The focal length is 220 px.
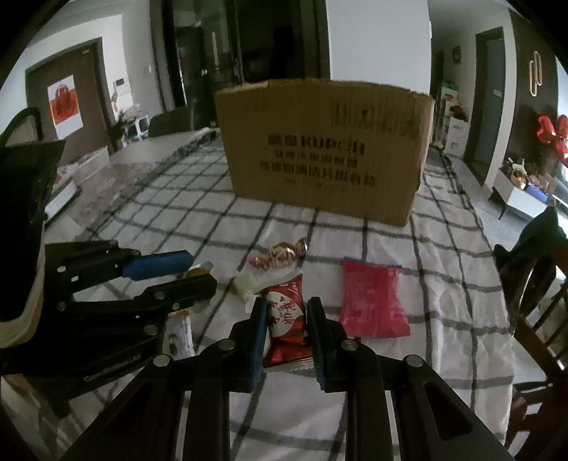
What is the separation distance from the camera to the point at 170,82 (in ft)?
4.567

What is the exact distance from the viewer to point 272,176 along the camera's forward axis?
25.2 centimetres

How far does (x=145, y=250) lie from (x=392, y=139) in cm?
30.2

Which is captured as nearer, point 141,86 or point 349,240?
point 349,240

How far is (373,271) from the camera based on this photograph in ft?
0.563

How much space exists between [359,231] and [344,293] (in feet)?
0.302

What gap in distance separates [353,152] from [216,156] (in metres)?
0.356

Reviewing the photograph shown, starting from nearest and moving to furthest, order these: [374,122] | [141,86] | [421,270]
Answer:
[374,122], [421,270], [141,86]

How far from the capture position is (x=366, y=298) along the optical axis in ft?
0.500

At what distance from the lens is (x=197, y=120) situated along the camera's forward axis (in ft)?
5.493

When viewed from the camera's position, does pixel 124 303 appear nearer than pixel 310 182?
Yes

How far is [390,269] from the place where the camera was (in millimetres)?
167

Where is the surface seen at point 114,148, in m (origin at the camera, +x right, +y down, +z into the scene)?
(-1.858, -1.029, 1.626)

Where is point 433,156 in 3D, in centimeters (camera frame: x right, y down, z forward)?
(33.7, -20.2, 39.2)

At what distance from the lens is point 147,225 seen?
0.274 m

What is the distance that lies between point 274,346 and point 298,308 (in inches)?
0.93

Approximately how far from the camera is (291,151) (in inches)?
8.58

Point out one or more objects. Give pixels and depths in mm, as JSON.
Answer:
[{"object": "pale green wrapped sweet", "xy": [254, 284], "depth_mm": 183}, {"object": "flat red pouch", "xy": [371, 303], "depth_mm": 148}, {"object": "red-and-white snack packet", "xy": [287, 325], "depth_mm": 101}]
